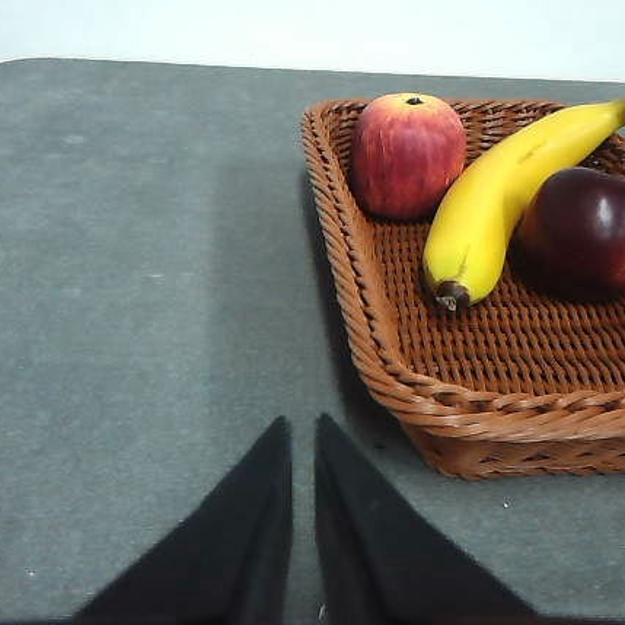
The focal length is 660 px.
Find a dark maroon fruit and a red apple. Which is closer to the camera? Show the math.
Dark maroon fruit: at (587, 228), depth ≈ 31.9 cm
Red apple: at (408, 150), depth ≈ 37.7 cm
Compare the depths: 31.9 < 37.7
Closer to the camera: dark maroon fruit
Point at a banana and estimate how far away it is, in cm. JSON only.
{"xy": [504, 188], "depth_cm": 36.8}
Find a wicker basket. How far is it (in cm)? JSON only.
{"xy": [512, 414], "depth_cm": 21.2}
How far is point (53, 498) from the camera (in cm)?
24.4
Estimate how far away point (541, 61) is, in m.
0.718
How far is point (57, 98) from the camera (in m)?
0.602
